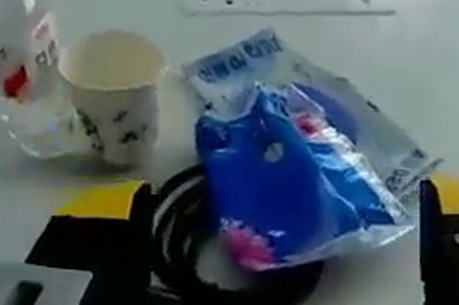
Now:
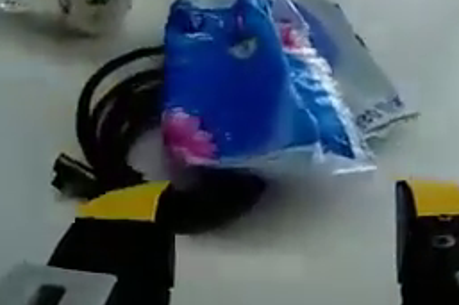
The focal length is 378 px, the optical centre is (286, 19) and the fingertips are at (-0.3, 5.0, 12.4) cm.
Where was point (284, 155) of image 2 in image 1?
[334, 244]
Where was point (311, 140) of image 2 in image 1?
[354, 224]
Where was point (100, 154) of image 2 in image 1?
[174, 274]
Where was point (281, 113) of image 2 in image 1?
[321, 208]
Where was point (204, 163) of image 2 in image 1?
[268, 267]
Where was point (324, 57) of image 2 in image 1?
[343, 134]
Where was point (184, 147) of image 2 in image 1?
[248, 257]
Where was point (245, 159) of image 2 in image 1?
[302, 256]
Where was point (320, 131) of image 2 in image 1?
[358, 210]
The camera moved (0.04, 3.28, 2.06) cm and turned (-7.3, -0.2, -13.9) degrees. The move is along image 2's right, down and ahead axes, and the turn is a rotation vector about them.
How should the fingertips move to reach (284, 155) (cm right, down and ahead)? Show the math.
In image 1: (334, 244)
Lens distortion: too large to triangulate
Depth: about 14.5 cm
Right of the camera: about -0.1 cm
Down from the camera: about 5.5 cm
From the fingertips = (right, down, depth) - fingertips = (-0.1, 5.5, 14.5) - (-0.3, 5.0, 12.4) = (0.2, 0.5, 2.1) cm
If I closed now, would that point be between the fingertips? no
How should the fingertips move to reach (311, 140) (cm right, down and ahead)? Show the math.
In image 1: (354, 224)
Lens distortion: too large to triangulate
Depth: about 14.6 cm
Right of the camera = (x - centre x) * depth / focal length = (311 - 286) * 14.6 / 378 = 1.0 cm
Down from the camera = (y - centre y) * depth / focal length = (140 - 19) * 14.6 / 378 = 4.7 cm
From the fingertips = (right, down, depth) - fingertips = (1.0, 4.7, 14.6) - (-0.3, 5.0, 12.4) = (1.3, -0.3, 2.2) cm
If I closed now, would that point be between the fingertips? no
